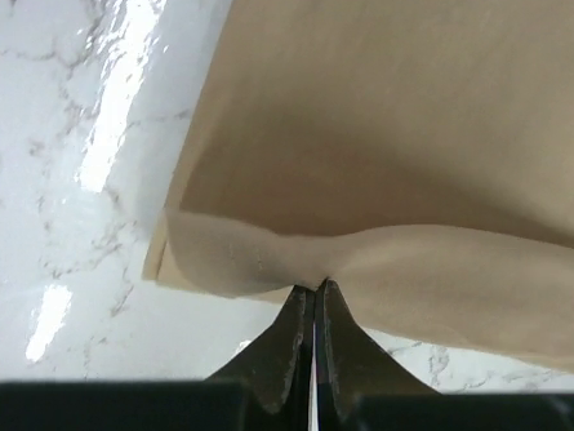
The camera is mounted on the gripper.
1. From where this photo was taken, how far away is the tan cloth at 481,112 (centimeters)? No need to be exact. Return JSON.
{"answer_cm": 21}
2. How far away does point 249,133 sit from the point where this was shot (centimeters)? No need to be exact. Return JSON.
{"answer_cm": 21}
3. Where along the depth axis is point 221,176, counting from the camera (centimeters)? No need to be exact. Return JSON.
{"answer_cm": 21}
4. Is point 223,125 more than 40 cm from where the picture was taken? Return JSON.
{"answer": false}
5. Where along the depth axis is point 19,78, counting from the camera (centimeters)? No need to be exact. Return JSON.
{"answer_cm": 19}
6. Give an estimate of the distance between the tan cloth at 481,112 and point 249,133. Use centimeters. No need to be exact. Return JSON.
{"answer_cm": 10}
